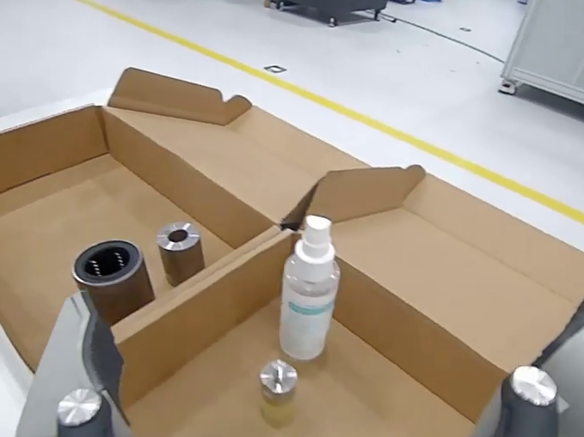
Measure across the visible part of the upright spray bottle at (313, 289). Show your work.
Real size ≈ 3.9 cm
Opposite edges: (282, 283), (336, 294)
Size in pixels = sqrt((336 - 282)^2 + (294 - 283)^2) = 55 px
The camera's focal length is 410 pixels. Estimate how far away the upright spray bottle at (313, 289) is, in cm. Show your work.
Distance from the camera = focal length * real size / size in pixels = 410 * 3.9 / 55 = 29.1 cm
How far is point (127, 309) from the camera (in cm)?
32.1
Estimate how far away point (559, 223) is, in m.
1.65
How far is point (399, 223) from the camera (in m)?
0.47
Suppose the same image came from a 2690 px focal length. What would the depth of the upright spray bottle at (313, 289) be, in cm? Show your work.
Distance from the camera = focal length * real size / size in pixels = 2690 * 3.9 / 55 = 190.7 cm
